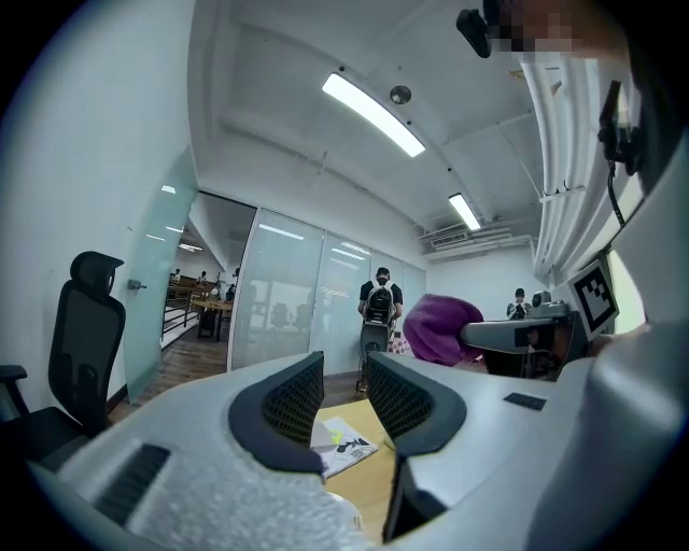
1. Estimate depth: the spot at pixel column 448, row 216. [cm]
Depth: 340.5 cm.
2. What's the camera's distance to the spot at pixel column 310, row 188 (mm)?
That's 2549 mm.
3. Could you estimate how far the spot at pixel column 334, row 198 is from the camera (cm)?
It's 280.8 cm away.
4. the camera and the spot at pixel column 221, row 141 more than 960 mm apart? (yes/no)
Yes
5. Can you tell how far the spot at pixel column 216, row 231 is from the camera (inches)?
92.6 in from the camera.
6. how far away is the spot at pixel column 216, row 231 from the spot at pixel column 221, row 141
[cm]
approx 147.5 cm
